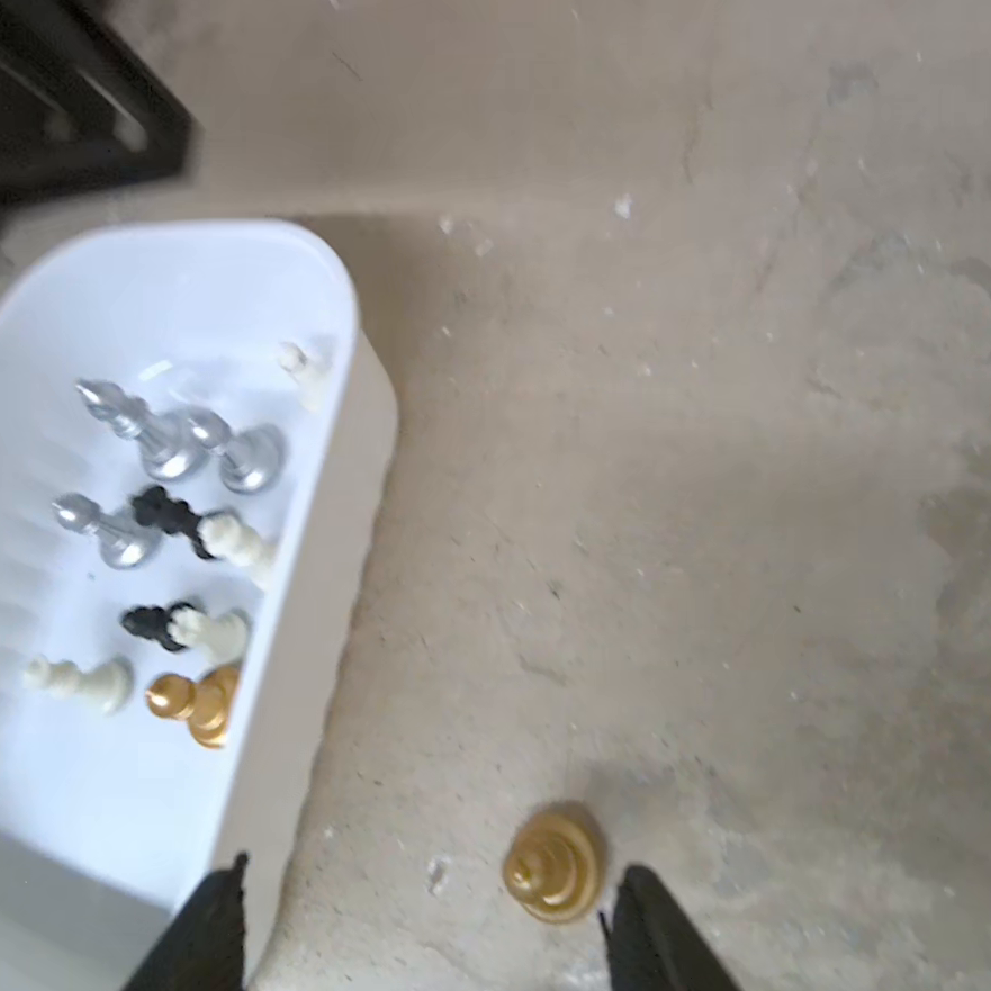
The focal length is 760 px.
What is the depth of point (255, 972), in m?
0.23
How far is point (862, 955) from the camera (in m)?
0.18
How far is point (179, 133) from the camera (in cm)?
18.4
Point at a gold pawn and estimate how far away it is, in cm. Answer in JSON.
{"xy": [557, 854], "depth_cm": 20.4}
